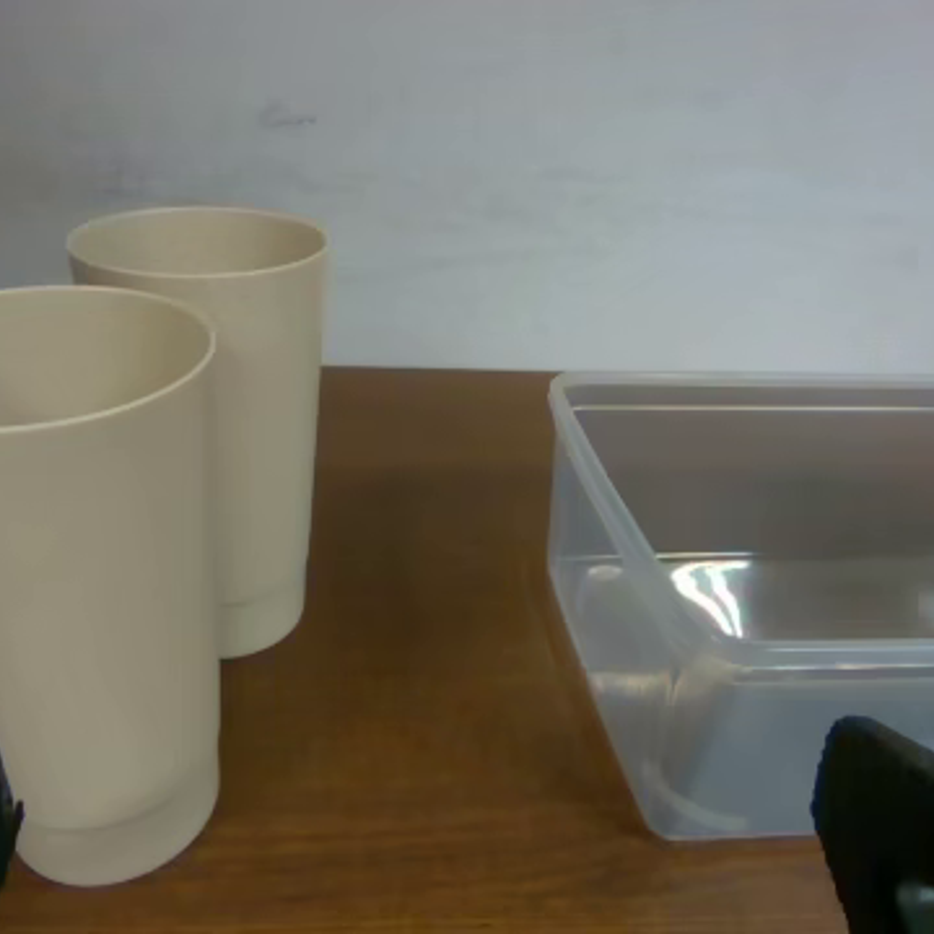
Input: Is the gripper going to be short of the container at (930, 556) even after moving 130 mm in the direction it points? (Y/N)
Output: Y.
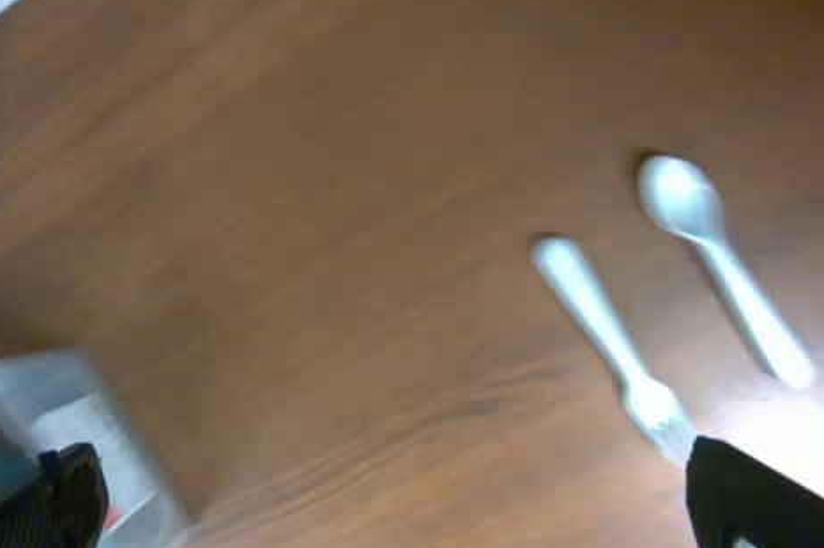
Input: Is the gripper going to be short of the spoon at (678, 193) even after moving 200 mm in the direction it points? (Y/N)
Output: Y.
